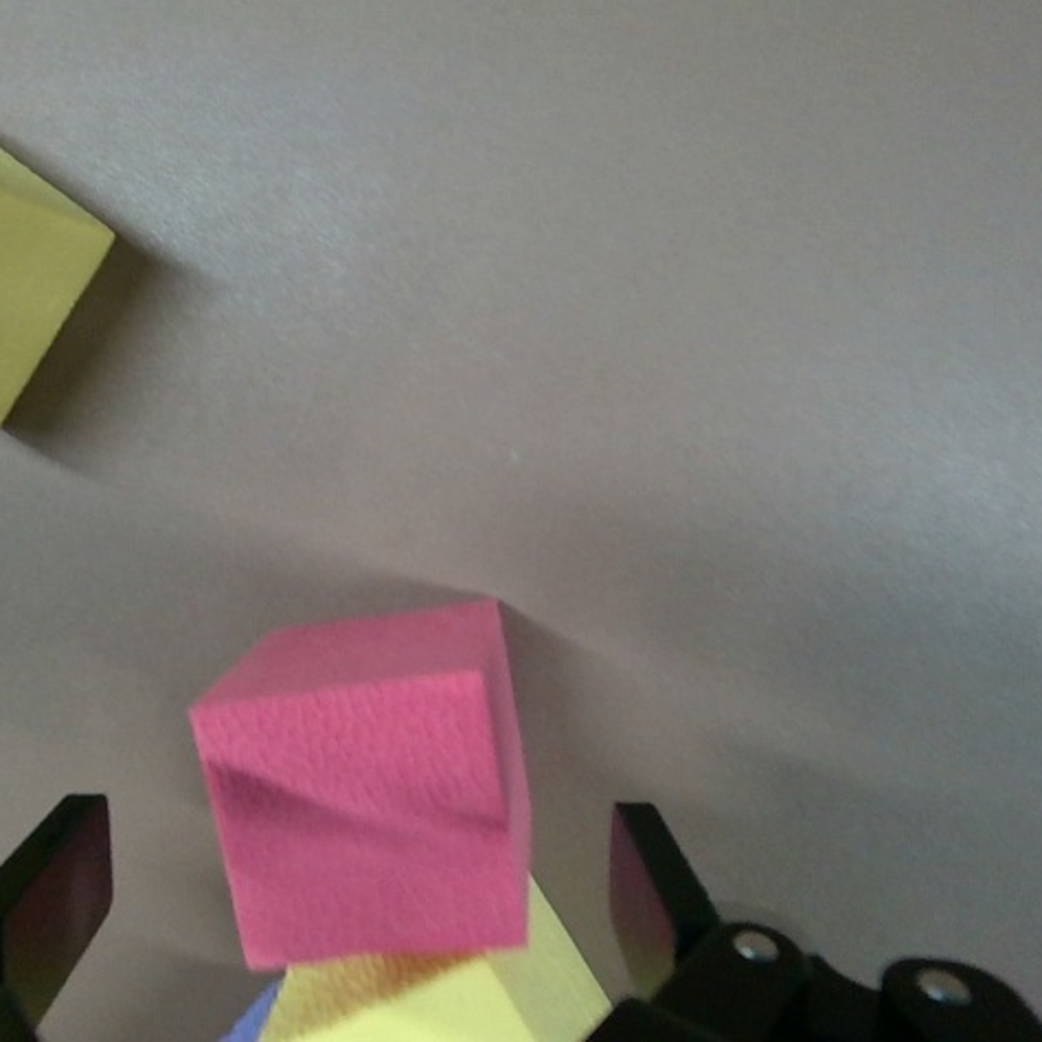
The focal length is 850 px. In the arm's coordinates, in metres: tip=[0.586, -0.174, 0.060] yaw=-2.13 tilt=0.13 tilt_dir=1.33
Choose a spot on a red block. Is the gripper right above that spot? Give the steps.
Red block: pixel (360, 812)
Where the gripper would land: (367, 831)
Offset right in the picture ≈ -0.001 m
Offset up in the picture ≈ 0.004 m
Picture right, in the arm's axes = (cos(yaw), sin(yaw)) = (cos(-2.13), sin(-2.13)) = (-0.531, -0.848)
Picture up, in the arm's axes = (-sin(yaw), cos(yaw)) = (0.848, -0.531)
Move = offset right × picture right + offset up × picture up = -0.001 × (-0.531, -0.848) + 0.004 × (0.848, -0.531) = (0.004, -0.001) m
Target = tip + move = (0.586, -0.174) + (0.004, -0.001) = (0.590, -0.175) m
Length of the move = √(0.004² + (-0.001)²) = 0.004 m
Lined up (within 0.02 m)? 0.004 < 0.02, so yes
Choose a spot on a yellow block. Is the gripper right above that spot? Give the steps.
Yellow block: pixel (442, 1003)
Where the gripper would land: (367, 831)
Offset right in the picture ≈ 0.014 m
Offset up in the picture ≈ -0.040 m
Picture right, in the arm's axes = (cos(yaw), sin(yaw)) = (cos(-2.13), sin(-2.13)) = (-0.531, -0.848)
Picture up, in the arm's axes = (-sin(yaw), cos(yaw)) = (0.848, -0.531)
Move = offset right × picture right + offset up × picture up = 0.014 × (-0.531, -0.848) + (-0.040) × (0.848, -0.531) = (-0.041, 0.009) m
Target = tip + move = (0.586, -0.174) + (-0.041, 0.009) = (0.545, -0.165) m
Length of the move = √((-0.041)² + 0.009²) = 0.042 m
Lined up (within 0.02 m)? 0.042 ≥ 0.02, so no
